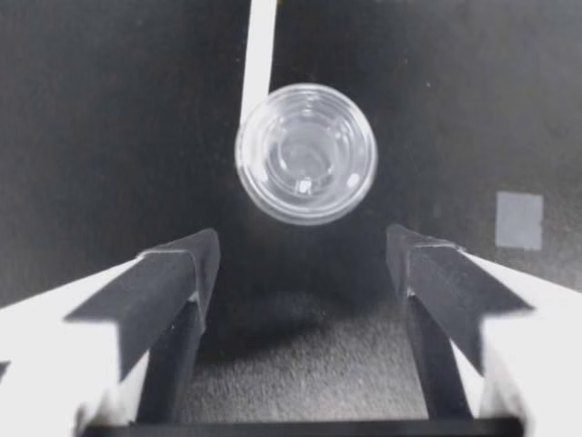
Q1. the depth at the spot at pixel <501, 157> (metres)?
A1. The camera is 0.226 meters from the spot at pixel <501, 157>.

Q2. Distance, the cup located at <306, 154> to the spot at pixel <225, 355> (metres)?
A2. They're about 0.078 meters apart.

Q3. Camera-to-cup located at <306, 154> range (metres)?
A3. 0.213 meters or so.

